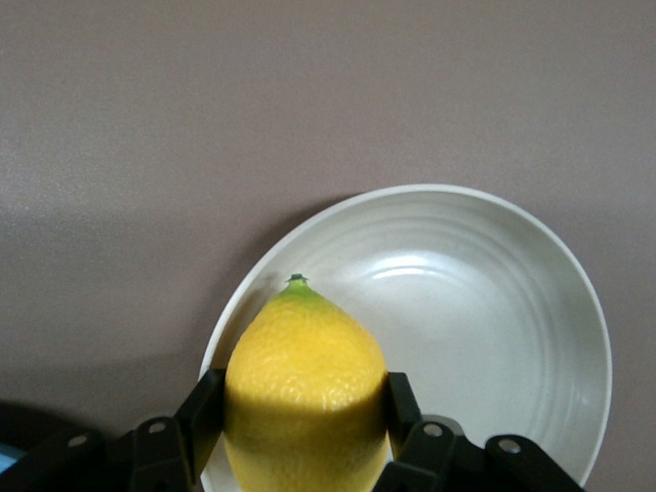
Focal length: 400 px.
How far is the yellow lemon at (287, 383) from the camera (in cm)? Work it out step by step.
Real span ≈ 5.7 cm
Edges: (224, 383), (384, 383)
Span in pixels = 384 - 224 = 160 px
Distance from the camera = focal length · real span / span in pixels = 400 · 5.7 / 160 = 14.2 cm
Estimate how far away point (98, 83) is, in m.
0.162
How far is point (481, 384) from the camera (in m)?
0.202
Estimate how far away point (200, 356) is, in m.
0.179
